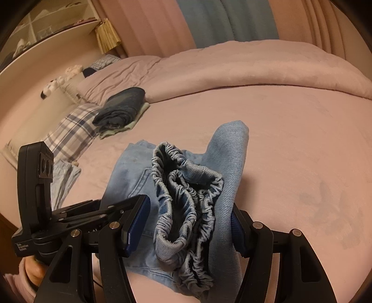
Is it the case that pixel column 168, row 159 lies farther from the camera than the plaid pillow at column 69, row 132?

no

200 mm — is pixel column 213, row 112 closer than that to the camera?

no

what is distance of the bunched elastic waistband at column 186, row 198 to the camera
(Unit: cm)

10.2 cm

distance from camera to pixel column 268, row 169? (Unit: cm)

20.6 cm

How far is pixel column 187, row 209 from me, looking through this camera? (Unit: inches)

3.9 in

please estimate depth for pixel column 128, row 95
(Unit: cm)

54.8 cm

